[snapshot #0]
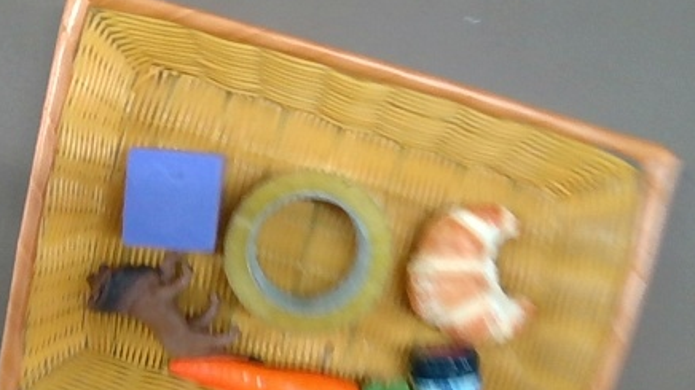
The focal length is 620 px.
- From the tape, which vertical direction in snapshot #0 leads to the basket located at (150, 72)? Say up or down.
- up
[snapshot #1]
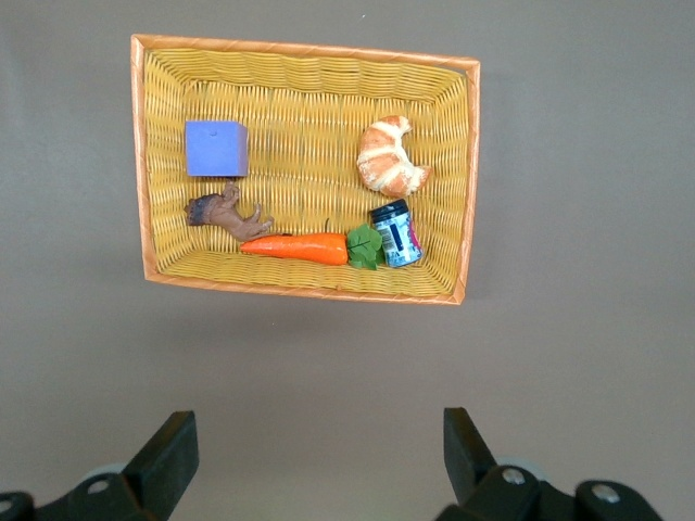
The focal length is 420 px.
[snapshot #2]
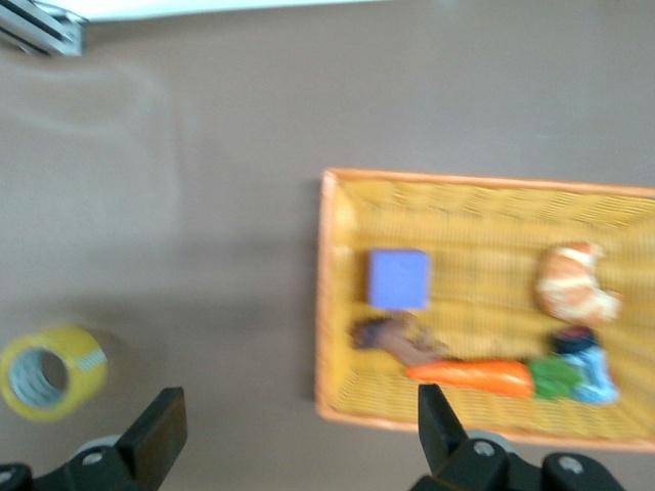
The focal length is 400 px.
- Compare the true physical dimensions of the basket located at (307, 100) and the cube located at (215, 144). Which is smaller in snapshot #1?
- the cube
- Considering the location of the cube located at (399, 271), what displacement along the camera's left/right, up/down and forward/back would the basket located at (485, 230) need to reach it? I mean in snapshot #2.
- left 11.4 centimeters; down 4.7 centimeters; back 5.0 centimeters
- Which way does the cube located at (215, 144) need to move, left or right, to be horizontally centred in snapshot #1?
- right
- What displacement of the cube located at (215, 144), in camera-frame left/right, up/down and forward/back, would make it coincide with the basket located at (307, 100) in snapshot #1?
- right 10.3 centimeters; up 6.8 centimeters; forward 4.7 centimeters
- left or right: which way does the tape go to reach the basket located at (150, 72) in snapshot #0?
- left
